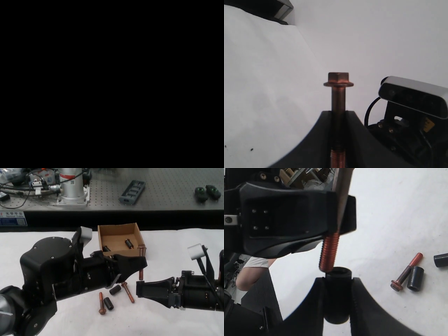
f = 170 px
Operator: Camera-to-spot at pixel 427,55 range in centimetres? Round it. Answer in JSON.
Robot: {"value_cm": 60}
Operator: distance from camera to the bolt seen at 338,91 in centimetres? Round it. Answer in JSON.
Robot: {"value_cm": 11}
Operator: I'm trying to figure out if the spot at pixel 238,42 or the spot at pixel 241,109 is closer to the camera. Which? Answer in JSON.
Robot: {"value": "spot at pixel 241,109"}
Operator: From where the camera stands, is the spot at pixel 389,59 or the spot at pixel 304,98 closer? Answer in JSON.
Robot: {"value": "spot at pixel 304,98"}
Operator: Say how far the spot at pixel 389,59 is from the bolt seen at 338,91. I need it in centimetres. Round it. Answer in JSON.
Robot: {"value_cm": 58}
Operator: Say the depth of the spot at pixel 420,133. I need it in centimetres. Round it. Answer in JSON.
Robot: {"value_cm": 17}
